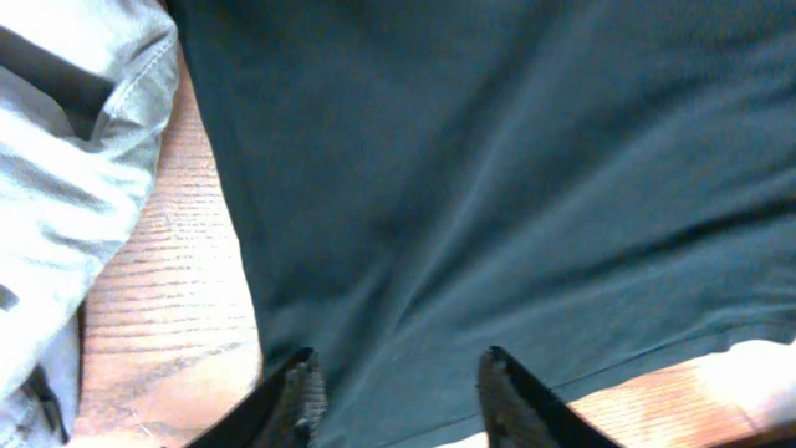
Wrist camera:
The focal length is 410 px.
lateral correction for the dark fabric at column 506, row 168 - Right.
the dark fabric at column 506, row 168 along-axis offset from the fingertips - 14.7 centimetres.
